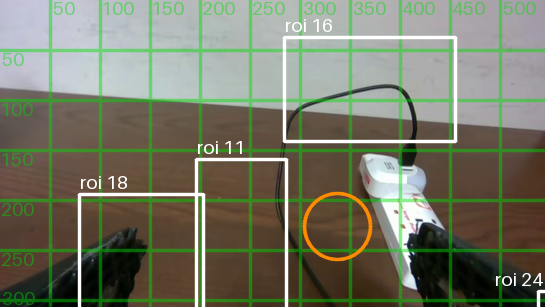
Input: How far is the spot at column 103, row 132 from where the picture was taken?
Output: 0.491 metres.
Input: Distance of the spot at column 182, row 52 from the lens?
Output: 0.563 metres.
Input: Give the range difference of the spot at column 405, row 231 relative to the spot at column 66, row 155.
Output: -0.135 metres.
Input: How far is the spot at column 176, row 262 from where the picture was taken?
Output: 0.274 metres.
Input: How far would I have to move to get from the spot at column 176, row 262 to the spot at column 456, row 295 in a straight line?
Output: 0.259 metres.
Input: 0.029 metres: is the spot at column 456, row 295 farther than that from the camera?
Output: Yep.
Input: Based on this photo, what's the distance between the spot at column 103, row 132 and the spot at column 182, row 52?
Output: 0.219 metres.
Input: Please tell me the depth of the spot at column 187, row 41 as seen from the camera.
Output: 0.552 metres.
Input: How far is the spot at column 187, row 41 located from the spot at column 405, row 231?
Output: 0.507 metres.
